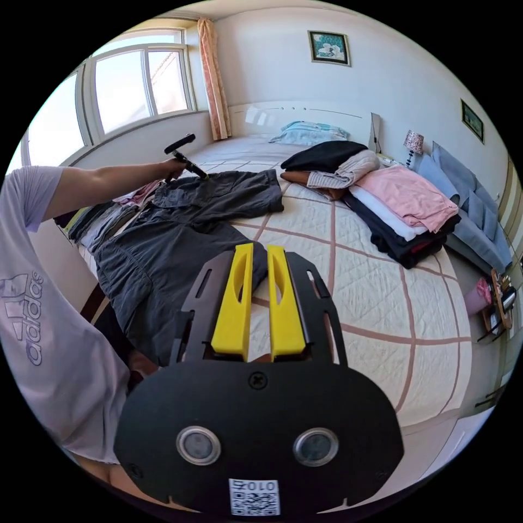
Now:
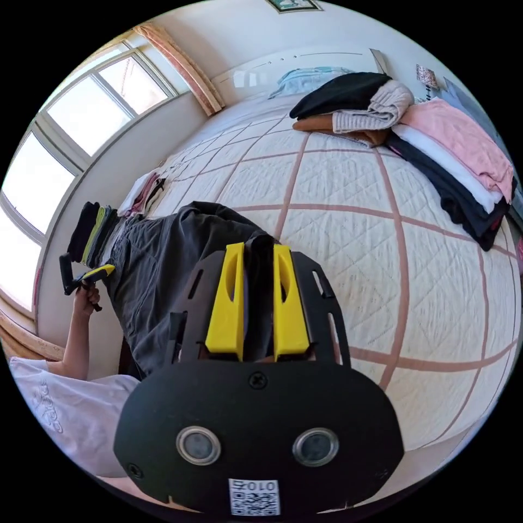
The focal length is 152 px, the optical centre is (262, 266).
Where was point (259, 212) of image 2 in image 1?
[243, 227]
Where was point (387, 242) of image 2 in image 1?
[322, 256]
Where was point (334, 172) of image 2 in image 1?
[298, 213]
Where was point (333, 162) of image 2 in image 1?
[300, 206]
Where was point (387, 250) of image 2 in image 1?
[322, 259]
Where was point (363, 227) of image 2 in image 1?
[309, 246]
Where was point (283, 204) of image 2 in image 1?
[260, 225]
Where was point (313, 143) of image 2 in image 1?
[291, 190]
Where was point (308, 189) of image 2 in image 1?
[279, 220]
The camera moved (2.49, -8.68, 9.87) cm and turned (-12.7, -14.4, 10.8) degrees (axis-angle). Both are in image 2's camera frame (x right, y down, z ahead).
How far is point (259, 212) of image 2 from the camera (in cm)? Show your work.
Match in image 1: (243, 227)
Lens distortion: small
Corrected for the turn = (243, 227) rotated by (12.7, 14.4, -10.8) degrees = (270, 190)
Disparity in y = 190 - 212 = -22 px
Pixels from centre = 190 - 266 = -76 px
Depth = (focal length × move down - pixels from centre × move ahead) / disparity = (152 × (-8.68) - (-76) × 9.87) / (-22) = (-1319.36 - (-750.12)) / (-22) = -569.24 / (-22) = 25.9 cm
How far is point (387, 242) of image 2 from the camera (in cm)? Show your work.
Match in image 1: (322, 256)
Lens distortion: too large to triangulate
Depth ≈ 16.1 cm
